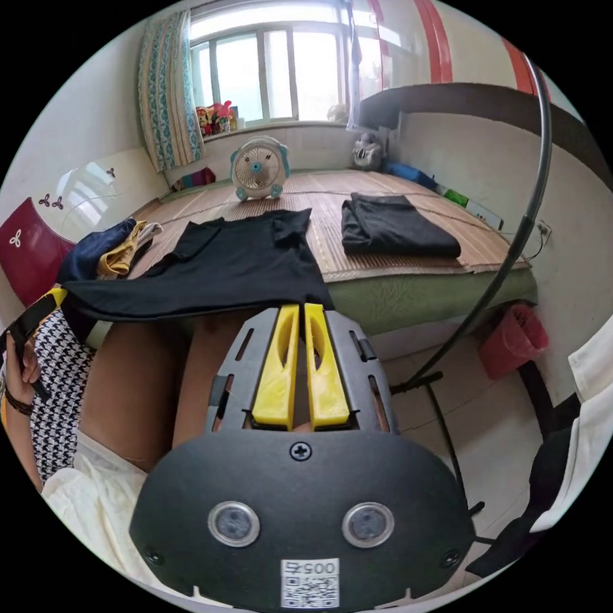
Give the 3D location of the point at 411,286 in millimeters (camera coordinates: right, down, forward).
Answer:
(265, -51, 426)

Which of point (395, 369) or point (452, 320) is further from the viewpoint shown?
point (395, 369)

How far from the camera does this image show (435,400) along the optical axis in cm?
68.0

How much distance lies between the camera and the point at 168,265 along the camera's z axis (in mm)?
487

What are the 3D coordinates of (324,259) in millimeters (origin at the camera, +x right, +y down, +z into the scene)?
(47, -123, 482)

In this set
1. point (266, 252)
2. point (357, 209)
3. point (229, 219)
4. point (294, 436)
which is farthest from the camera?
point (229, 219)

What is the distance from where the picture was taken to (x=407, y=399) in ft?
2.319

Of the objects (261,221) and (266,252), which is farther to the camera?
(261,221)

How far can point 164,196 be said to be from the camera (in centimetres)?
144.3

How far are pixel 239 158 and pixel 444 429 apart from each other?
1655 millimetres

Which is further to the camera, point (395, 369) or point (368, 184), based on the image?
point (368, 184)

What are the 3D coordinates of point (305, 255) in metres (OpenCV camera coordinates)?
(-0.004, -0.130, 0.462)

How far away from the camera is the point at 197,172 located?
4.894 ft

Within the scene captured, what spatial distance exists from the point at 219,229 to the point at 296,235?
338 mm

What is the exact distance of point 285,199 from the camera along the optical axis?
864mm

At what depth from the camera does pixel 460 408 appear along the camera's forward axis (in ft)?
2.067

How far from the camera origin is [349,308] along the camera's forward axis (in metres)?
0.429

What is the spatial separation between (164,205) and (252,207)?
1.243 m

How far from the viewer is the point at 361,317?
43.4cm

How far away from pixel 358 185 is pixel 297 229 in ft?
2.682

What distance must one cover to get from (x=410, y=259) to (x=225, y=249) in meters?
0.552

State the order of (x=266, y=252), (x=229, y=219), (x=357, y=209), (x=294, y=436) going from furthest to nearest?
(x=229, y=219) → (x=357, y=209) → (x=266, y=252) → (x=294, y=436)

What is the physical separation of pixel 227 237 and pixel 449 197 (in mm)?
1593
